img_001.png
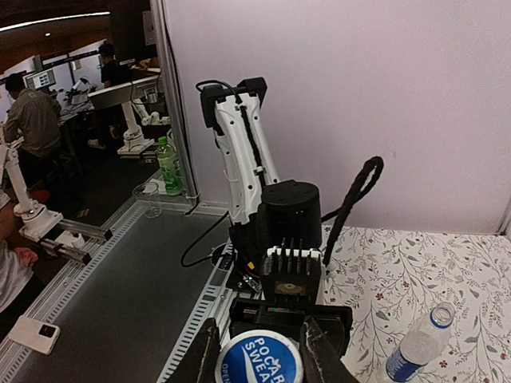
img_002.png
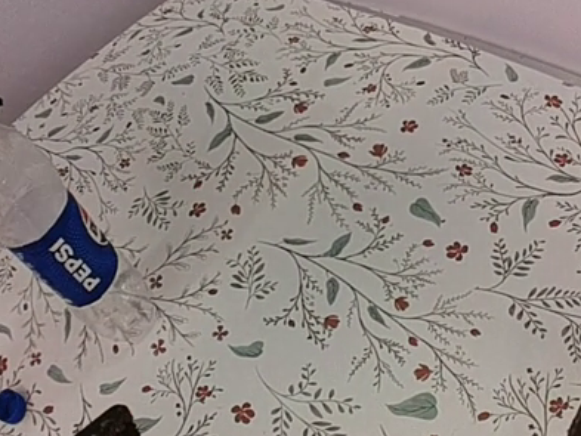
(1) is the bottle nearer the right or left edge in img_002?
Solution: Left.
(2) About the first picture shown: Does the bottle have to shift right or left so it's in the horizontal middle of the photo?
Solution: Left.
